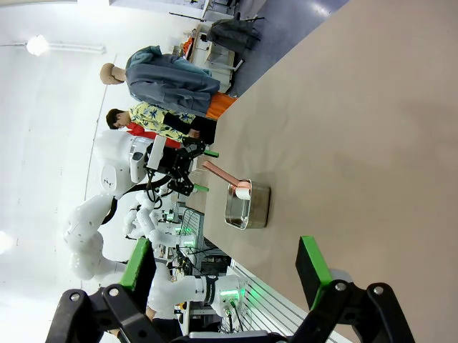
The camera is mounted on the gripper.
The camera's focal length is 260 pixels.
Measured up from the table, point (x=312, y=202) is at 0 cm.
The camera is 29 cm above the table.
